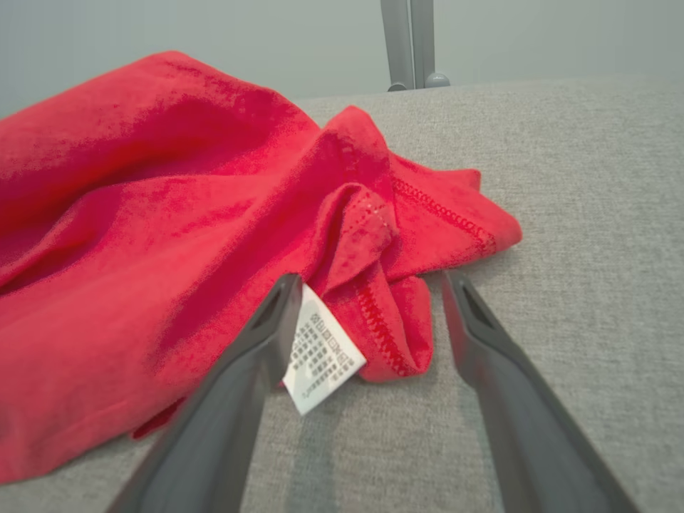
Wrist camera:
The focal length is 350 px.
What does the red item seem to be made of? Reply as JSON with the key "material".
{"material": "fabric"}
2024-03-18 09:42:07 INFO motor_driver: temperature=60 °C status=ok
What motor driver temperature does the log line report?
The log line reports a motor driver temperature of 60 °C.
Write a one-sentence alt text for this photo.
A crumpled red garment with a white label lies on a grey fabric surface in front of a robot gripper.
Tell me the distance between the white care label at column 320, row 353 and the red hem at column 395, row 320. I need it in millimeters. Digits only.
25
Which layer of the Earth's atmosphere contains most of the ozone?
The stratosphere
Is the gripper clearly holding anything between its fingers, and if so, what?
No, nothing clearly held
